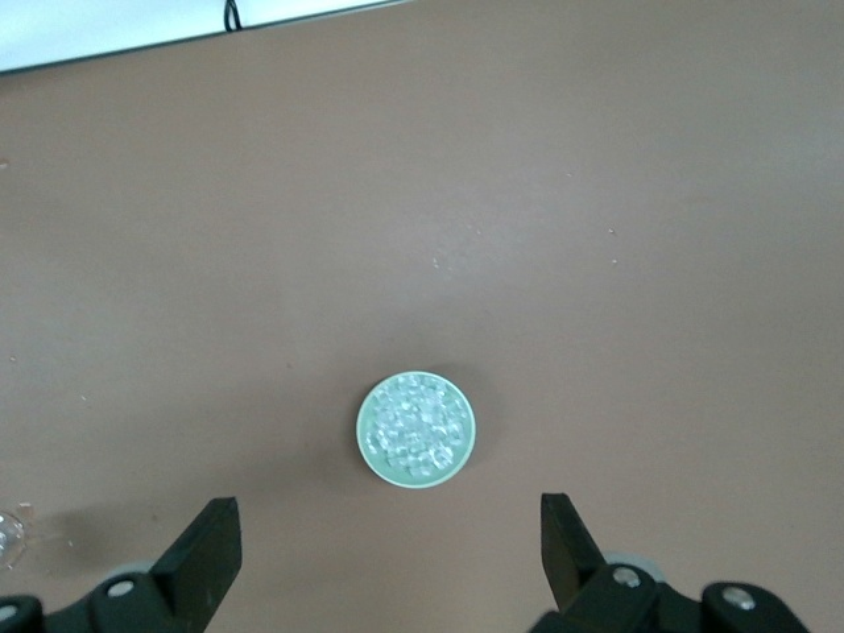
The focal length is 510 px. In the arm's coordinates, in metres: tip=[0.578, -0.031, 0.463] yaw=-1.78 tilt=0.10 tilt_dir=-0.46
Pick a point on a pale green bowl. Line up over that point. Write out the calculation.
Pale green bowl: pixel (397, 475)
Spot straight below the gripper: (403, 358)
Gap right in the image: about -0.008 m
Gap up in the image: about -0.131 m
Image right, in the arm's axes = (cos(yaw), sin(yaw)) = (cos(-1.78), sin(-1.78)) = (-0.208, -0.978)
Image up, in the arm's axes = (-sin(yaw), cos(yaw)) = (0.978, -0.208)
Move = gap right * image right + gap up * image up = -0.008 * (-0.208, -0.978) + (-0.131) * (0.978, -0.208) = (-0.126, 0.035) m
Goal = tip + move = (0.578, -0.031) + (-0.126, 0.035) = (0.452, 0.004) m
Length of the move = sqrt((-0.126)^2 + 0.035^2) = 0.131 m
Lined up before the move (within 0.02 m)? 0.131 >= 0.02, so no
